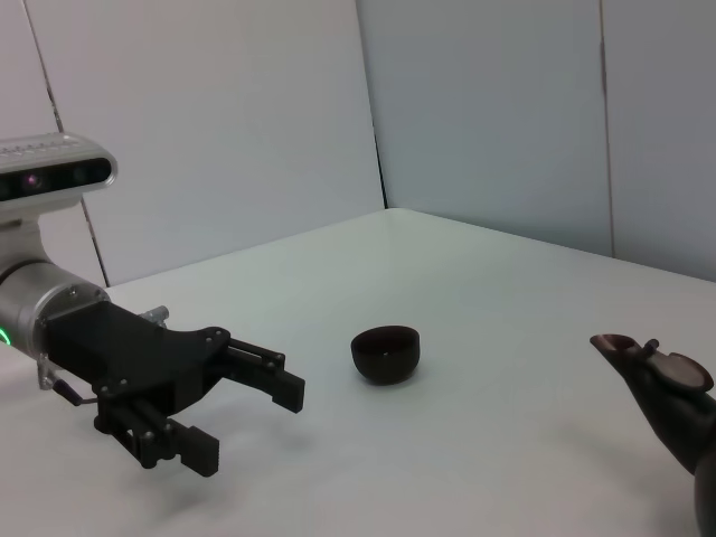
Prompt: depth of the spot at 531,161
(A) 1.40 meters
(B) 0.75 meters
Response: (B)

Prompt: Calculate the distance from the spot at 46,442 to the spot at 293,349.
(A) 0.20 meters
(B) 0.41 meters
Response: (A)

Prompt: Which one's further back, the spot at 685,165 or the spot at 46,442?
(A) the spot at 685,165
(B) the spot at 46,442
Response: (A)

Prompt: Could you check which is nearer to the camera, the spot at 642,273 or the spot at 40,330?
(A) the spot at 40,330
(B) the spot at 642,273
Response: (A)

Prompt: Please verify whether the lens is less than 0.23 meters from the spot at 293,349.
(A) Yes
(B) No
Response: (B)

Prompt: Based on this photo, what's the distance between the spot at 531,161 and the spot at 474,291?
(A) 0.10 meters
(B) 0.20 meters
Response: (B)

